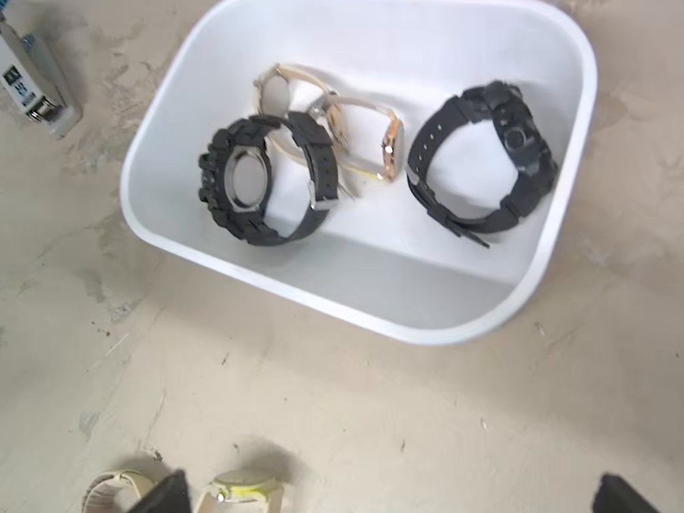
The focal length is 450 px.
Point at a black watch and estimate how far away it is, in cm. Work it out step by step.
Position in the image: (487, 102)
Endpoints: (439, 109), (526, 215)
Size in pixels = sqrt((526 - 439)**2 + (215 - 109)**2) = 137 px
Real size ~ 7.7 cm
Depth = focal length * real size / size in pixels = 450 * 7.7 / 137 = 25.3 cm
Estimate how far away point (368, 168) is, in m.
0.295
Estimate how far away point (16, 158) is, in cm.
41.7
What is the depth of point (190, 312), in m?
0.304
